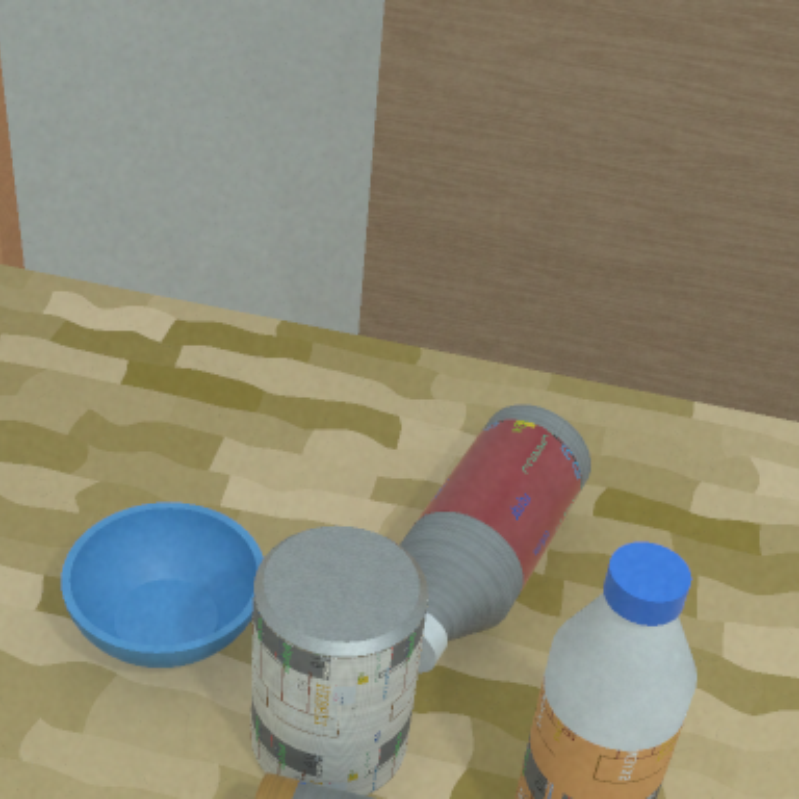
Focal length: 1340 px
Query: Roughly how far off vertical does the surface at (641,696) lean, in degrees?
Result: 25 degrees
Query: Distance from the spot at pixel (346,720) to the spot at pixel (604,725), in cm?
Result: 11.4 cm
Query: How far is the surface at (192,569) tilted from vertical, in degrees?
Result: 46 degrees
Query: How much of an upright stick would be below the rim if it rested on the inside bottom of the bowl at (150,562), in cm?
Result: 3.3 cm
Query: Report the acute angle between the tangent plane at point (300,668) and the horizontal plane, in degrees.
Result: 90 degrees
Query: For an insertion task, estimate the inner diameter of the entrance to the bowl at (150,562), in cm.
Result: 9.2 cm
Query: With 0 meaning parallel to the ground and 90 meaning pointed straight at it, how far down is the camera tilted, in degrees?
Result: 39 degrees
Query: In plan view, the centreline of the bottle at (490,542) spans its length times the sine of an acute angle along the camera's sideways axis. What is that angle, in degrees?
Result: 23 degrees
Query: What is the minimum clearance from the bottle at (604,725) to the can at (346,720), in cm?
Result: 5.4 cm
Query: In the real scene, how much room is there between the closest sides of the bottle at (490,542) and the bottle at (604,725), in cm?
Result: 6.4 cm
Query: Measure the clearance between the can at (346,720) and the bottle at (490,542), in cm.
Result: 0.6 cm
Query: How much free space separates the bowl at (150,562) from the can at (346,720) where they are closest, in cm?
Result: 2.2 cm
